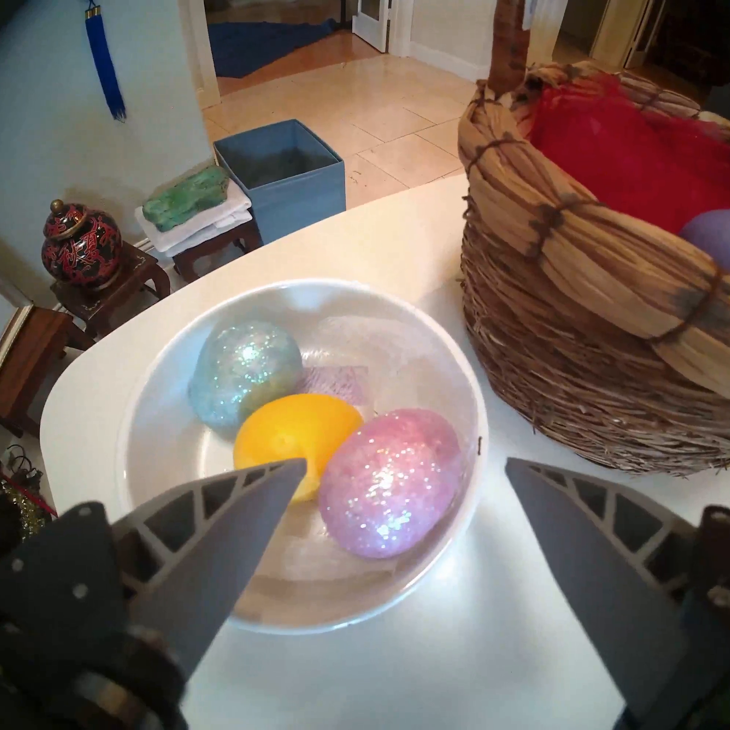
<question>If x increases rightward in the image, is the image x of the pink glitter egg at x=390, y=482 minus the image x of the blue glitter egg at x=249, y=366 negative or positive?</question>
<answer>positive</answer>
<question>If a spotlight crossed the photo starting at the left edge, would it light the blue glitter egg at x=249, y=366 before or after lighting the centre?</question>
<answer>before</answer>
